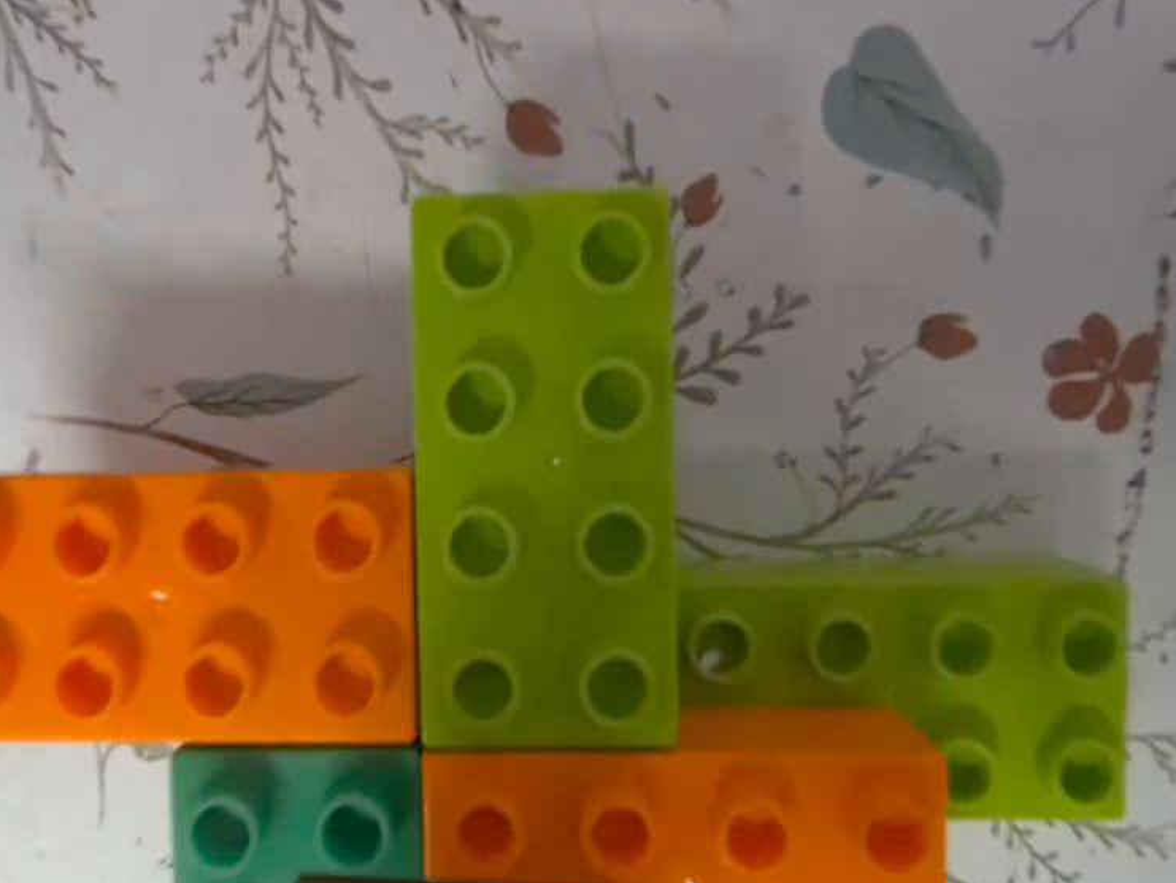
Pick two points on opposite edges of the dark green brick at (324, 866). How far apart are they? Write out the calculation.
True size ≈ 3.0 cm
Opposite edges: (174, 869), (420, 865)
Apparent size = sqrt((420 - 174)^2 + (869 - 865)^2) = 246 px
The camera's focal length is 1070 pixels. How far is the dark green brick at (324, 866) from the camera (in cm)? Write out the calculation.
Distance = focal length * true size / apparent size = 1070 * 3.0 / 246 = 13.0 cm
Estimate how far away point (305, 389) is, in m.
0.172
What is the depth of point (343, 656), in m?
0.131
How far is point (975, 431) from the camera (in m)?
0.166
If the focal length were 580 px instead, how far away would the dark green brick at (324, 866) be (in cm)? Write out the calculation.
Distance = focal length * true size / apparent size = 580 * 3.0 / 246 = 7.1 cm
